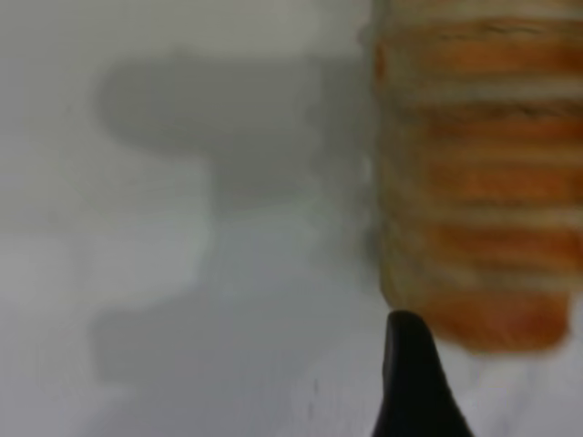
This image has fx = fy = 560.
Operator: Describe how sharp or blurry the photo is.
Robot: The photo is quite blurry and out of focus.
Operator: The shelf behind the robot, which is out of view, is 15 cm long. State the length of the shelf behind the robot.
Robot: 15 cm
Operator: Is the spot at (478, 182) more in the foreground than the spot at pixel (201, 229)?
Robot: yes
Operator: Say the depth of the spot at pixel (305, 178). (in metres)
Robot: 0.186 metres
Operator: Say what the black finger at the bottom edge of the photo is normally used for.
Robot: gripping objects
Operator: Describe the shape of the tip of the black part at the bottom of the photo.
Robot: The tip is narrow and rounded.
